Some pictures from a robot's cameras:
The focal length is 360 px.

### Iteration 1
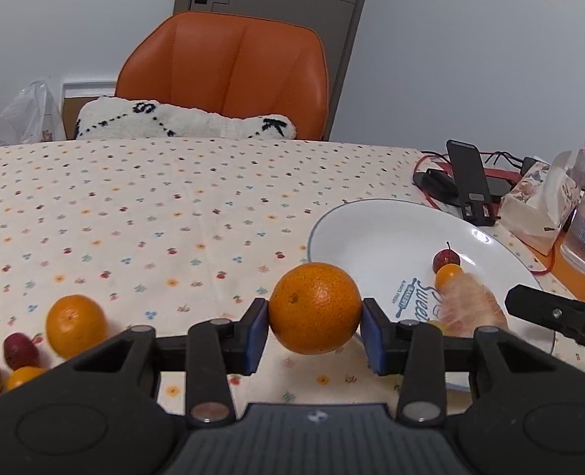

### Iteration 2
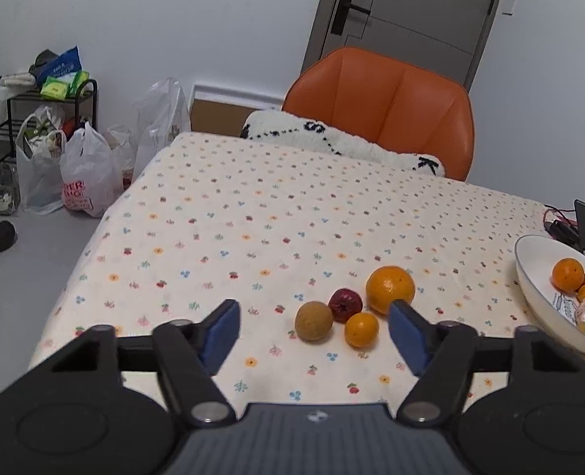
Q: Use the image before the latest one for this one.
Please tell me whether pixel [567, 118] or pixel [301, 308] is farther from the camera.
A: pixel [567, 118]
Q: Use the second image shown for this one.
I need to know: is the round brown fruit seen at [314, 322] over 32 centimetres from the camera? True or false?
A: false
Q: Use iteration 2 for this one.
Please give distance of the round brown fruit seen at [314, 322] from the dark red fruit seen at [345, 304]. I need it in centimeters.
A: 3.3 centimetres
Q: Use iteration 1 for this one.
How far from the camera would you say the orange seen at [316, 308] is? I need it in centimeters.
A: 13.6 centimetres
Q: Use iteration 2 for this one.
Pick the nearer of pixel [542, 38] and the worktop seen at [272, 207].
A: the worktop seen at [272, 207]
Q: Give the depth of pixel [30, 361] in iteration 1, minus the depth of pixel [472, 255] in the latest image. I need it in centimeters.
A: -22.8 centimetres
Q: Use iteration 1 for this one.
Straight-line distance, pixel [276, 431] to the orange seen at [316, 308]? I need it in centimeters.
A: 8.1 centimetres
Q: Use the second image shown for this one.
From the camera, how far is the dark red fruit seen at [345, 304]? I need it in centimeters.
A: 25.2 centimetres
